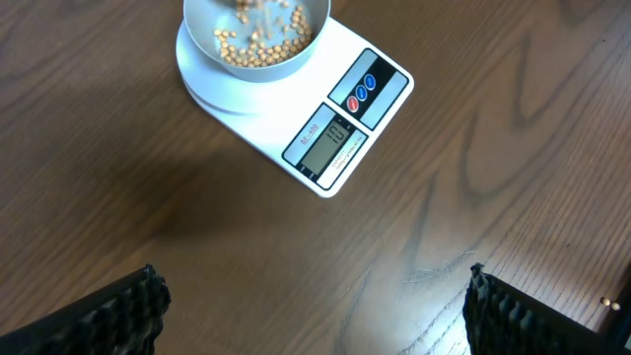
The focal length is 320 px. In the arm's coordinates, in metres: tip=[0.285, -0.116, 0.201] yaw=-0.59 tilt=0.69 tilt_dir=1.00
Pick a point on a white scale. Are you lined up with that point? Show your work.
White scale: pixel (281, 117)
Spot straight below the gripper: (319, 264)
Error right in the picture ≈ -0.037 m
Error up in the picture ≈ 0.134 m
Picture right, in the arm's axes = (cos(yaw), sin(yaw)) = (cos(-0.59), sin(-0.59)) = (0.831, -0.556)
Picture up, in the arm's axes = (-sin(yaw), cos(yaw)) = (0.556, 0.831)
Move = error right × picture right + error up × picture up = -0.037 × (0.831, -0.556) + 0.134 × (0.556, 0.831) = (0.044, 0.132) m
New position = tip + move = (0.285, -0.116) + (0.044, 0.132) = (0.329, 0.016) m
Distance to move = √(0.044² + 0.132²) = 0.139 m
Lined up (within 0.02 m)? 0.139 ≥ 0.02, so no
